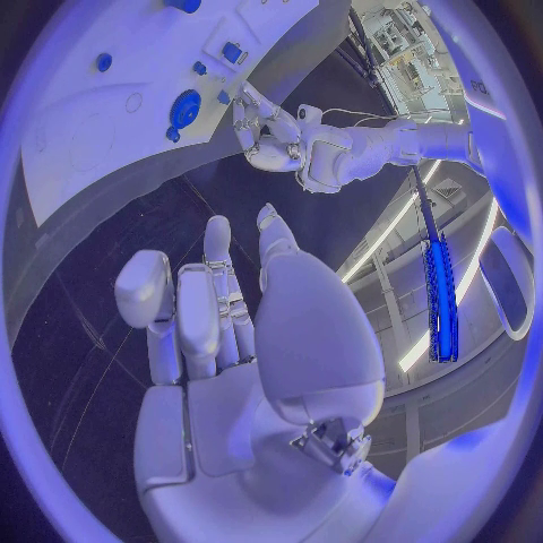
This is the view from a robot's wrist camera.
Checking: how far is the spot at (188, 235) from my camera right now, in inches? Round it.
28

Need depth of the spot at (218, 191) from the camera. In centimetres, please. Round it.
87

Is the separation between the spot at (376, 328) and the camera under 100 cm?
no

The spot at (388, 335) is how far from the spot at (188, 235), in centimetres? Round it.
303

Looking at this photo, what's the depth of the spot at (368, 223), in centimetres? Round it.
118

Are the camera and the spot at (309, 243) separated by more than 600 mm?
yes

